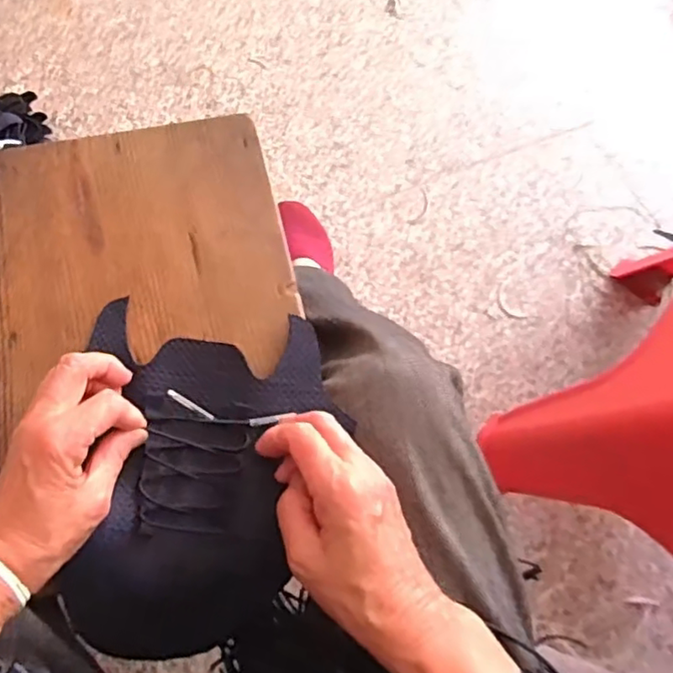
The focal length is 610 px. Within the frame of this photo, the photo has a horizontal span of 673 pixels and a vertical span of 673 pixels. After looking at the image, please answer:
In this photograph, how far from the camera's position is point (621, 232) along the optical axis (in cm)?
101.2

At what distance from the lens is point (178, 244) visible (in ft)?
1.49

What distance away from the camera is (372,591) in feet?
1.14

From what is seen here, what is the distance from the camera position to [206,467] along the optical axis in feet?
1.37

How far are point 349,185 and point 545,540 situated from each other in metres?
0.53

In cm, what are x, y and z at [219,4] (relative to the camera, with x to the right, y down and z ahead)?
(-20.6, -60.0, 98.9)

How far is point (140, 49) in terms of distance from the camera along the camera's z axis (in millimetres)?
939

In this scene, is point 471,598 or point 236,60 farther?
point 236,60

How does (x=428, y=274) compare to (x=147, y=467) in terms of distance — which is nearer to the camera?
(x=147, y=467)

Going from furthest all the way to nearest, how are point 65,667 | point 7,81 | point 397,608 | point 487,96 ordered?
point 487,96, point 7,81, point 65,667, point 397,608

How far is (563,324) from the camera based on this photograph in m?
0.95

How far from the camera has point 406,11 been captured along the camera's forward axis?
3.471 ft

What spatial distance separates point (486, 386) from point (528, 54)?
582 mm

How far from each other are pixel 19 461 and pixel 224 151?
11.19 inches

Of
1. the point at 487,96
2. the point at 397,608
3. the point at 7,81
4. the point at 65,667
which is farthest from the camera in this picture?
the point at 487,96

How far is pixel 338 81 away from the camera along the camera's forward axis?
39.20 inches

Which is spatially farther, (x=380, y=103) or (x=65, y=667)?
(x=380, y=103)

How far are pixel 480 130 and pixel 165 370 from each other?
2.585 feet

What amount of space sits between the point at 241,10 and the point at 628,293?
0.76 metres

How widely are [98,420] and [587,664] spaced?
67.2 cm

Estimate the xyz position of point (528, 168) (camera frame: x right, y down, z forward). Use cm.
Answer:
(28.9, -27.5, 100.9)

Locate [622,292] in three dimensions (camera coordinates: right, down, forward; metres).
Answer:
(0.390, -0.079, 0.984)

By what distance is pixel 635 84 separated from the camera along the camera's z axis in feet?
3.60
